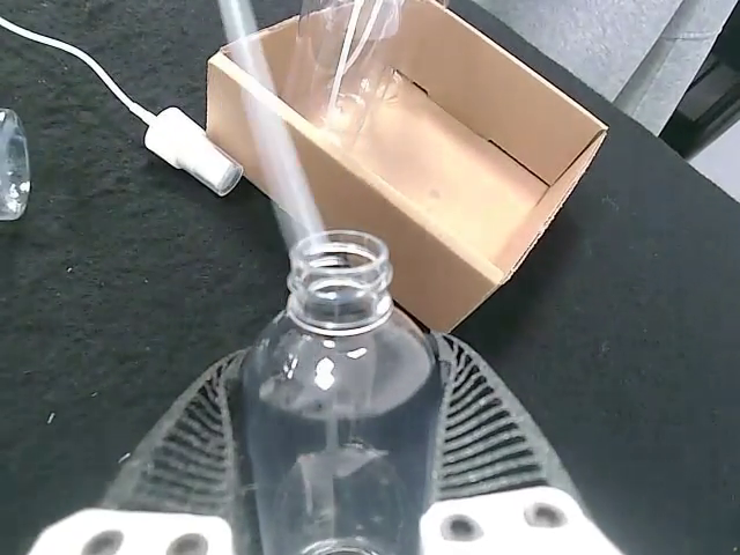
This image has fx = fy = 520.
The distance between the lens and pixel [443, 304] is 22.1 cm.
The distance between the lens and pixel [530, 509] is 7.8 cm.
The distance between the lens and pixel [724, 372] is 27.9 cm.
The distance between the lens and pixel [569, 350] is 25.5 cm.
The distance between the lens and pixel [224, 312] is 21.4 cm.
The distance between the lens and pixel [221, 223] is 23.5 cm.
